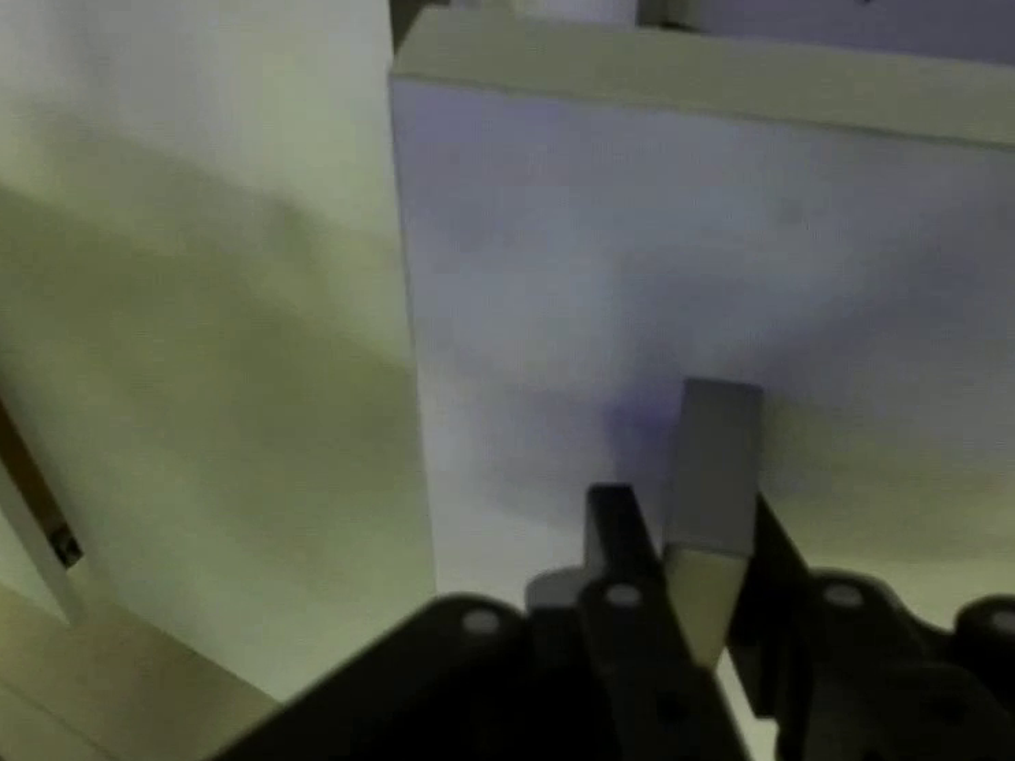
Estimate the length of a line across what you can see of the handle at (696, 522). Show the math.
Real size ≈ 1.2 cm
Opposite edges: (665, 520), (755, 528)
Apparent size = √((755 − 665)² + (528 − 520)²) = 90 px
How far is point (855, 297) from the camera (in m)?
0.145
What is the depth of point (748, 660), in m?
0.145
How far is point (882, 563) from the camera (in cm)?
17.7
